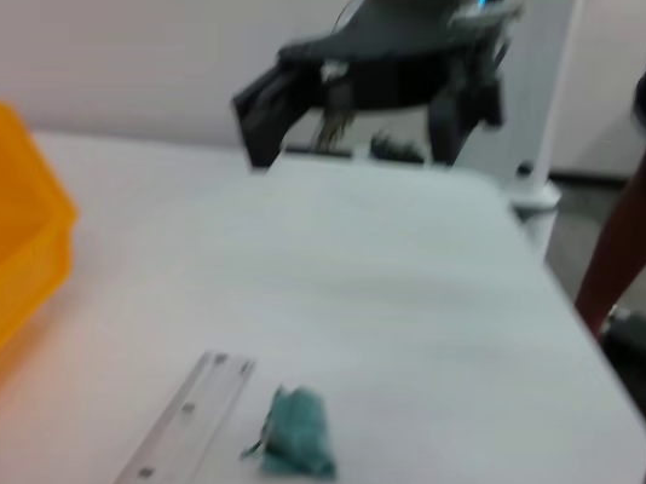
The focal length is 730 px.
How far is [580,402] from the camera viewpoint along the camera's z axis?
44.0cm

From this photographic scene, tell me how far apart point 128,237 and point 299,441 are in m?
0.270

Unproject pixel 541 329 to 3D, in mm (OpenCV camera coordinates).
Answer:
(154, 62, 519)

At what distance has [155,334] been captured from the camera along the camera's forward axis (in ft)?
1.489

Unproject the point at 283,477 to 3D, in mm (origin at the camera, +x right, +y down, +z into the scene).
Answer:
(-18, 111, 349)

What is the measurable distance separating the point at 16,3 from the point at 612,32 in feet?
8.290

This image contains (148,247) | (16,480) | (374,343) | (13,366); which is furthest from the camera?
(148,247)

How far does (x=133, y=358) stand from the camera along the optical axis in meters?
0.427

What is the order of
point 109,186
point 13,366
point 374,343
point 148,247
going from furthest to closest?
1. point 109,186
2. point 148,247
3. point 374,343
4. point 13,366

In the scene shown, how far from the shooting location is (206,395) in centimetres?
39.6

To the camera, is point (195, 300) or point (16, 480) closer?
point (16, 480)

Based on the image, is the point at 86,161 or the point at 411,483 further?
the point at 86,161

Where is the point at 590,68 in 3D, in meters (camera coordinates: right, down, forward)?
(1.017, -0.661, 2.807)

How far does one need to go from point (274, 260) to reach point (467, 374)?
0.608ft

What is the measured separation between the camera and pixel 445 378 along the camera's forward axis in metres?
0.450

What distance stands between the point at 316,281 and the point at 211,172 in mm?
244

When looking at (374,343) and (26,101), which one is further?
(26,101)

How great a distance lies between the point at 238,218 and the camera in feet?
2.108

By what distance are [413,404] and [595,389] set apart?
0.122m

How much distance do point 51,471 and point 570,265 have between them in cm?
224.8

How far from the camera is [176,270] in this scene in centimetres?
53.7

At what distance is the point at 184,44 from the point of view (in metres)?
0.740

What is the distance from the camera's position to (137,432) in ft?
1.197
